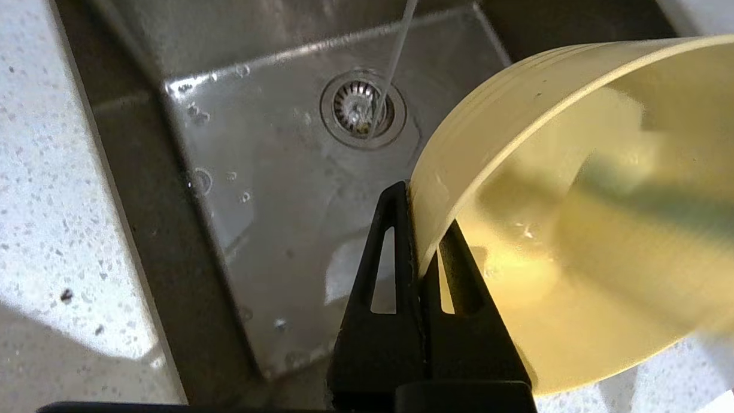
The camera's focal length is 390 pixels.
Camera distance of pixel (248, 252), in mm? 467 mm
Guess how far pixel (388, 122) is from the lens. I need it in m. 0.543 m
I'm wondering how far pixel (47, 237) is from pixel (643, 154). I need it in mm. 311 mm
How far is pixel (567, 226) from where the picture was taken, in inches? 6.6 in
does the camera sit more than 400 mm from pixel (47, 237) No
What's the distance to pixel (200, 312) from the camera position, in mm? 329 mm
